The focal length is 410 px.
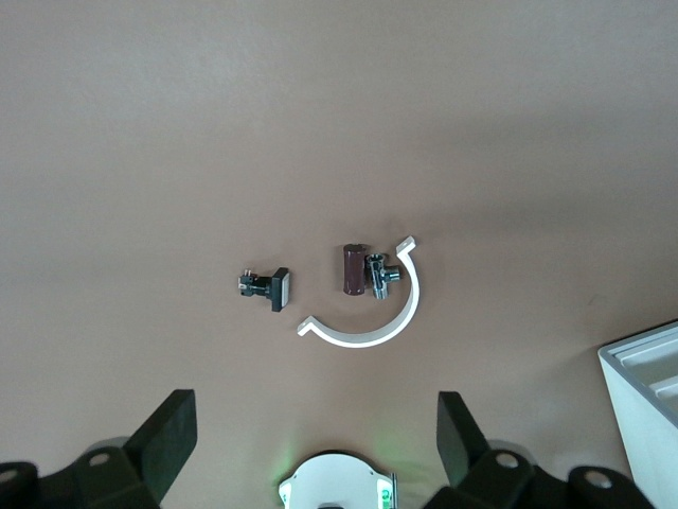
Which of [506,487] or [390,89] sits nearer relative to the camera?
[506,487]

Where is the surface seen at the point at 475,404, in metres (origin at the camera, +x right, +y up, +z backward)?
(0.203, -0.223, -0.626)

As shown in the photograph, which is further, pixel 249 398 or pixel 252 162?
pixel 249 398

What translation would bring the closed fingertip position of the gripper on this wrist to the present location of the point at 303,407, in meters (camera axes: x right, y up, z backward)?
(-0.049, -0.166, -0.465)

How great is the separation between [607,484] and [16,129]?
2.033 feet

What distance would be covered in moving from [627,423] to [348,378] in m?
0.400

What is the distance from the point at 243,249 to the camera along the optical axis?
1.748 ft

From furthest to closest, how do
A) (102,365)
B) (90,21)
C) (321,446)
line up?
(321,446), (102,365), (90,21)

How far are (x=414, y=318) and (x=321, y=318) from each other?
12.9 centimetres

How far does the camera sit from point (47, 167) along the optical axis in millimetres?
493

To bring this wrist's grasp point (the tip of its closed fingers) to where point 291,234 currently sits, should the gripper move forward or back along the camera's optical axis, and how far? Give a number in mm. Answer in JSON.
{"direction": "forward", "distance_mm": 361}

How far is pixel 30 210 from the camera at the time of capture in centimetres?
51.4

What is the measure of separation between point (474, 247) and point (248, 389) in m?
0.387

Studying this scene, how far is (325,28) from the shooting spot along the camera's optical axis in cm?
43.6

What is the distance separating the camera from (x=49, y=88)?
460 millimetres

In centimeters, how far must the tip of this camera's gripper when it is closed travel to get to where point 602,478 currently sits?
10.0

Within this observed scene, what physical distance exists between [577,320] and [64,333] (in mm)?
728

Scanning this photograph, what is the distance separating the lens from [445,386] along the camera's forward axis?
61.3cm

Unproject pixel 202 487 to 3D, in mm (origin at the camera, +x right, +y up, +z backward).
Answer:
(-238, -389, -694)

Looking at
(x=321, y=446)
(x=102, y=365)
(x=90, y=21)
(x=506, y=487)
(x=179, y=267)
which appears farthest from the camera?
(x=321, y=446)

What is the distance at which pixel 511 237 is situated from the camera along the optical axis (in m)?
0.524

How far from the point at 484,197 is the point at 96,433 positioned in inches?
26.93

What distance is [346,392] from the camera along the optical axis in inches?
24.35

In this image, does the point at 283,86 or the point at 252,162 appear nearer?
the point at 283,86

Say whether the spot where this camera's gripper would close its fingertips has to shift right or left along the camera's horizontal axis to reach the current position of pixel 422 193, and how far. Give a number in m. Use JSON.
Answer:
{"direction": "right", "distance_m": 0.108}

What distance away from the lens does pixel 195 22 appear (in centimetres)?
43.5

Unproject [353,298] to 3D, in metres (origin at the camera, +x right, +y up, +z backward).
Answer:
(0.015, -0.053, -0.558)
